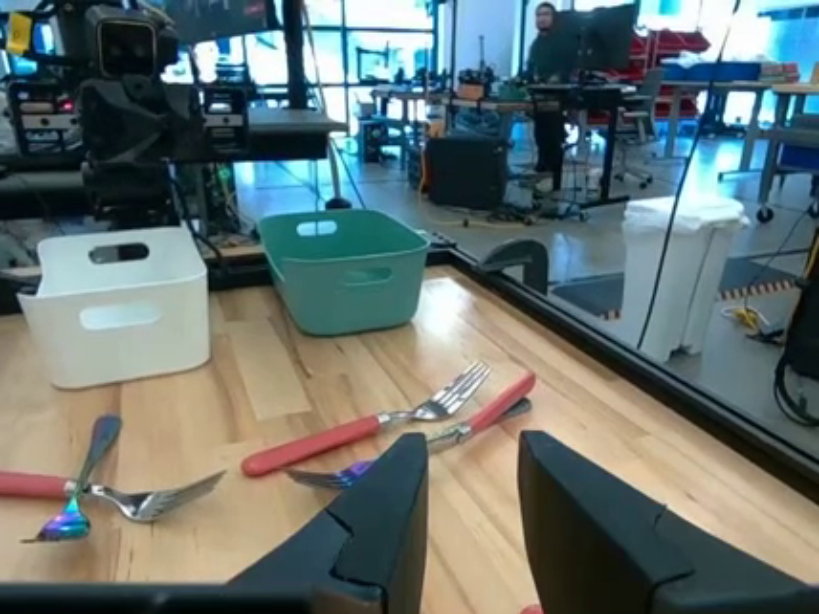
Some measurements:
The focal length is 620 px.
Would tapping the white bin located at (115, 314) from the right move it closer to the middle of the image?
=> No.
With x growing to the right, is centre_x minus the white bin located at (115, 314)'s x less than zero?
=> No.
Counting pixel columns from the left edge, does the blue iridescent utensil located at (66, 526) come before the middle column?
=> Yes.
